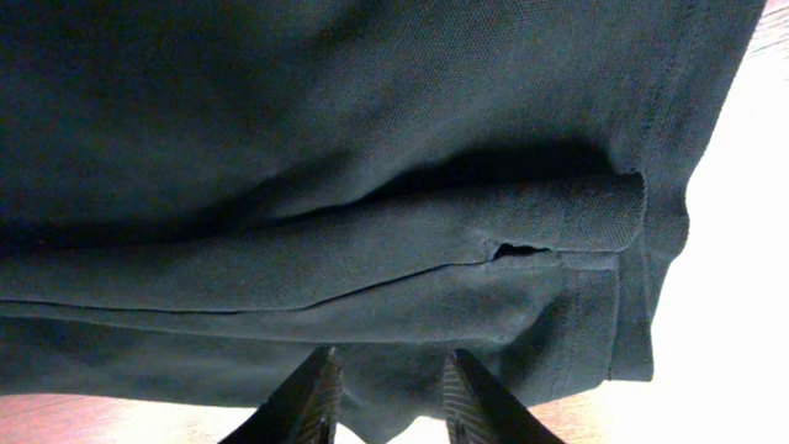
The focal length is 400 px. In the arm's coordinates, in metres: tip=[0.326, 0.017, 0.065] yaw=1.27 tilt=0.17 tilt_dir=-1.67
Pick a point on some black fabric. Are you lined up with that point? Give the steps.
Black fabric: at (374, 178)
Where the gripper would land: (422, 228)
Error right in the image: about -0.020 m
Error up in the image: about 0.018 m
Image right, in the arm's axes = (cos(yaw), sin(yaw)) = (cos(1.27), sin(1.27)) = (0.296, 0.955)
Image up, in the arm's axes = (-sin(yaw), cos(yaw)) = (-0.955, 0.296)
Move = error right * image right + error up * image up = -0.020 * (0.296, 0.955) + 0.018 * (-0.955, 0.296) = (-0.023, -0.014) m
Goal = tip + move = (0.326, 0.017) + (-0.023, -0.014) = (0.303, 0.003) m
Length of the move = sqrt((-0.023)^2 + (-0.014)^2) = 0.027 m
Lined up (within 0.02 m)? 0.027 >= 0.02, so no
